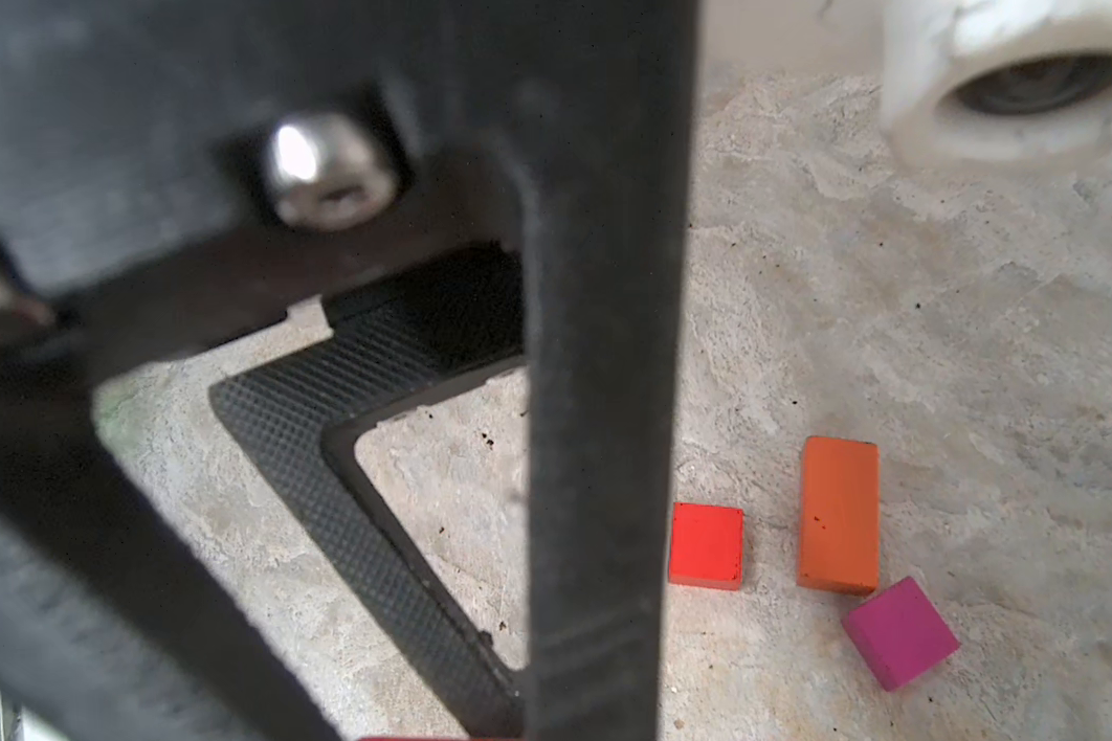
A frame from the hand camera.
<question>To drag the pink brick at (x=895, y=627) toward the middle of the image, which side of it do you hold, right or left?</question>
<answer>left</answer>
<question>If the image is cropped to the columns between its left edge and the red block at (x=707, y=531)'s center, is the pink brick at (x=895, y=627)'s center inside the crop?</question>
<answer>no</answer>
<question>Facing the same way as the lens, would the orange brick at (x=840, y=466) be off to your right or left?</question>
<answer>right</answer>
